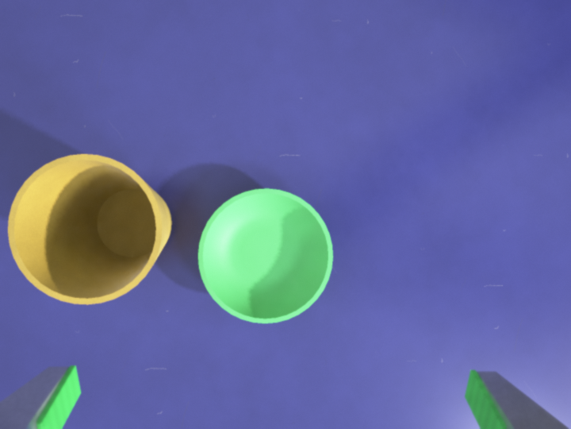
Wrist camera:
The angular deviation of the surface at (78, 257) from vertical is 7°.
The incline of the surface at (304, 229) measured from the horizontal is 41°.
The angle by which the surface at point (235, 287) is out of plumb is 51°.
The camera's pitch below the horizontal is 86°.
